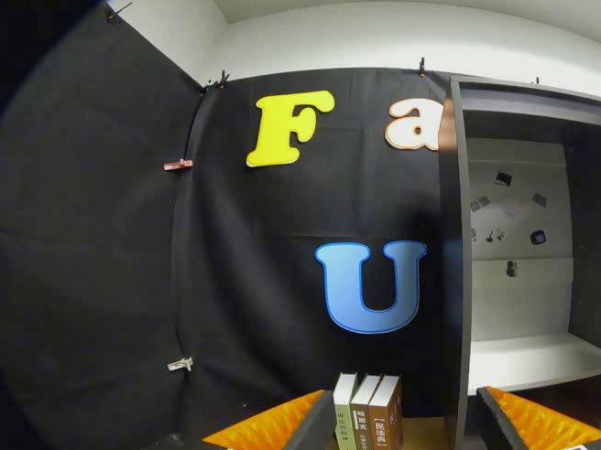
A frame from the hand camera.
**Question:** What distance separates pixel <426, 396> from the camera? (in mm) Answer in a sentence.
**Answer:** The camera sees pixel <426, 396> at a depth of 717 millimeters.

**Question:** distance camera pixel <516, 229>
(in mm) Answer in a sentence.
**Answer:** The depth of pixel <516, 229> is 606 millimeters.

**Question:** In three-dimensional space, how far apart are pixel <489, 282> and pixel <185, 91>? (in mm) Answer in a sentence.
**Answer:** Going straight from pixel <489, 282> to pixel <185, 91> covers 1166 millimeters.

**Question:** Pixel <330, 102> is how far from pixel <362, 444>? (in mm) Answer in a sentence.
**Answer:** Measured point to point, pixel <362, 444> and pixel <330, 102> are 1102 millimeters apart.

